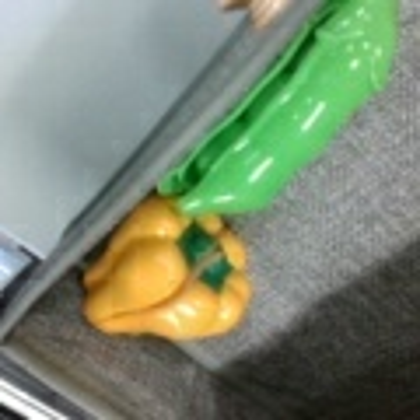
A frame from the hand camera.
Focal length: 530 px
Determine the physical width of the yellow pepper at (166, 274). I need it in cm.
5.0 centimeters wide.
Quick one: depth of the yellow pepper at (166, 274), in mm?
About 165 millimeters.
